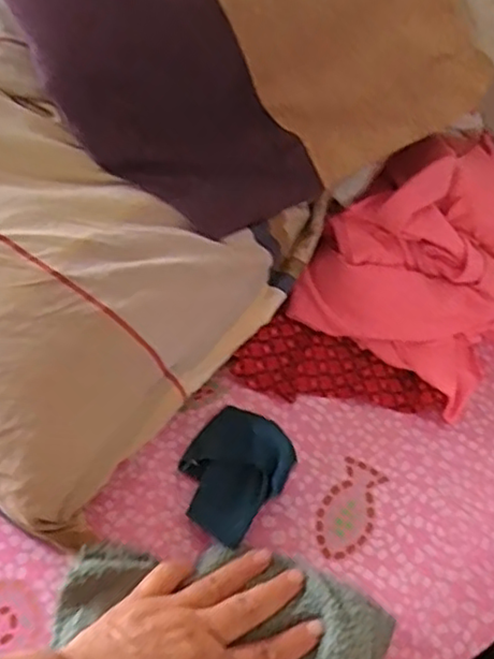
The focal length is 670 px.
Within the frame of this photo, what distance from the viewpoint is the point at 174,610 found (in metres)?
0.37

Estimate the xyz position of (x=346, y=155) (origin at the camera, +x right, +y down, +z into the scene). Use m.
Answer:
(0.076, -0.134, 0.512)

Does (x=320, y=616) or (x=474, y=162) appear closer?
(x=320, y=616)

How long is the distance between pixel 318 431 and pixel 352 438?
0.03 meters

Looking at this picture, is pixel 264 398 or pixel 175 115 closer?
pixel 175 115

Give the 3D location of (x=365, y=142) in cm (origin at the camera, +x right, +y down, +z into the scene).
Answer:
(9.0, -14.2, 50.8)

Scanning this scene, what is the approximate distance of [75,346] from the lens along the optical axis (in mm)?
415

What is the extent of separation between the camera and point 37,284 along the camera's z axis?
42.5cm

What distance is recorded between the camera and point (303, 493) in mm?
461

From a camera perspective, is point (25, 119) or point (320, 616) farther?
point (25, 119)

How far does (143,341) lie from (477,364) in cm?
27.2

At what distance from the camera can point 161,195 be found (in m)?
0.48

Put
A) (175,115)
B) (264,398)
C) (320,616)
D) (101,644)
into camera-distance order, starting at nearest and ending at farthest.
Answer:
(101,644)
(320,616)
(175,115)
(264,398)

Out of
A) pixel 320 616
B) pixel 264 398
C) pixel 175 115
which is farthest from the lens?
pixel 264 398

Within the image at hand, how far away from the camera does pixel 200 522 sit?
43.6 centimetres

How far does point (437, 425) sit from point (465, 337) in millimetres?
76

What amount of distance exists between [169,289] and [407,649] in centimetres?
27.3

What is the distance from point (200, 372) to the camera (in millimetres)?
481

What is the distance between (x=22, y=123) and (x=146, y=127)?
96 millimetres

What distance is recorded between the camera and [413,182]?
513 mm

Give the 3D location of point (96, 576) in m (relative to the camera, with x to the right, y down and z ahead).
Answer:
(-0.089, 0.146, 0.393)

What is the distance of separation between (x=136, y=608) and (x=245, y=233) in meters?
0.26

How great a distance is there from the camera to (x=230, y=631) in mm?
371
